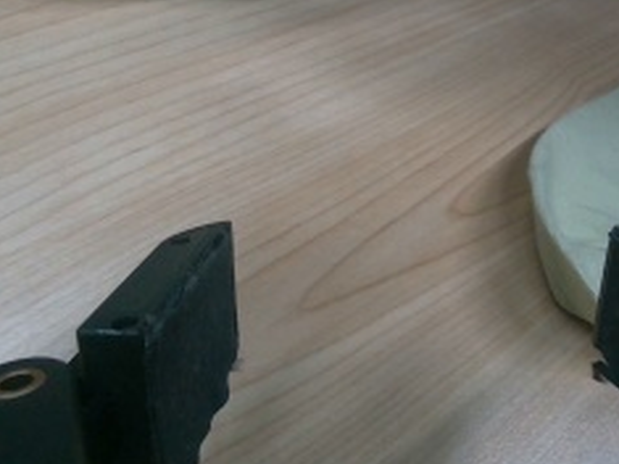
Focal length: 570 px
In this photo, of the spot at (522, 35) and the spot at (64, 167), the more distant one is the spot at (522, 35).
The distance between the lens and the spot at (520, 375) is thirteen centimetres.
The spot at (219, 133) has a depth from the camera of sixteen centimetres.
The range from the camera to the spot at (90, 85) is sixteen centimetres.
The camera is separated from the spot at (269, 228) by fourteen centimetres.
